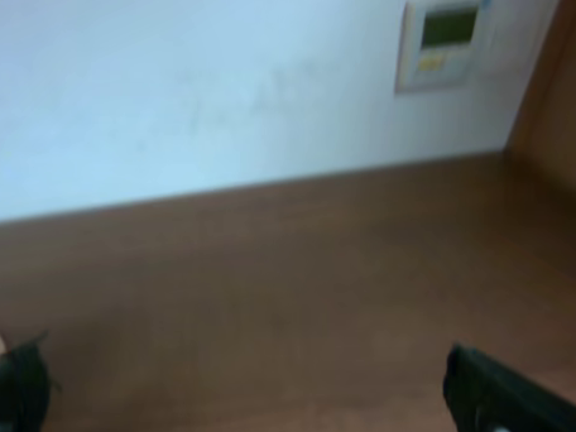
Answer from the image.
The camera depth at the white wall seen at 166,91 is 58.2 cm.
The segment joining the display seen at 441,41 and the spot at pixel 10,268 has a length of 69.4 cm.
In the real scene, the white wall seen at 166,91 and the spot at pixel 553,294 are separated by 55.2 cm, point to point.
Between the spot at pixel 86,118 and the spot at pixel 411,92, the greater distance from the camera belongs to the spot at pixel 411,92.
The distance from the camera to the display seen at 441,41 comes out to 61.6 cm.
The z-distance from the camera to the spot at pixel 238,255 is 54.4 cm.
The spot at pixel 460,239 has a depth from the camera of 56.2 cm.
